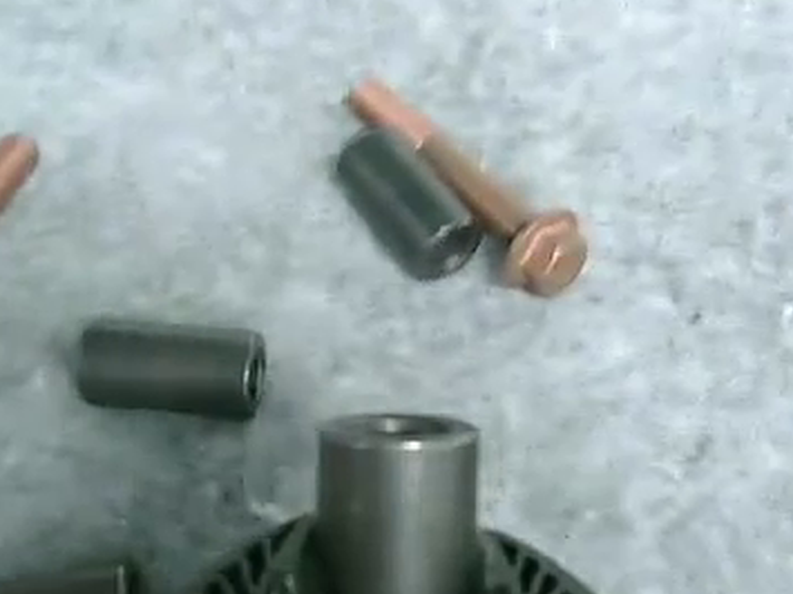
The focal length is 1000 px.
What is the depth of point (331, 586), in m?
0.118
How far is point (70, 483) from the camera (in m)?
0.191
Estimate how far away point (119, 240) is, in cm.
22.1
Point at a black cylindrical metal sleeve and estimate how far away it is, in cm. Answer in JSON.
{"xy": [409, 208], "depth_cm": 21.3}
